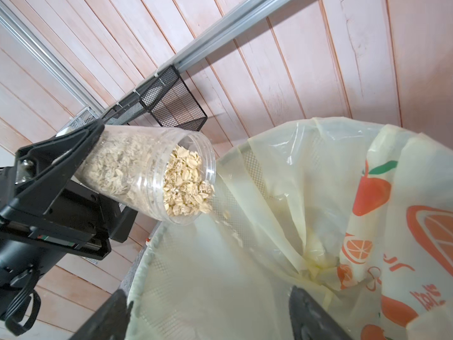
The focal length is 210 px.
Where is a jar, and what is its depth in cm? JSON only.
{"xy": [123, 169], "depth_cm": 14.7}
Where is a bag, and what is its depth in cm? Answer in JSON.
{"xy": [355, 212], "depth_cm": 20.4}
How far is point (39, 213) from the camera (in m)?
0.15
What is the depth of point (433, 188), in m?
0.13
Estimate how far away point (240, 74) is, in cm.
42.8
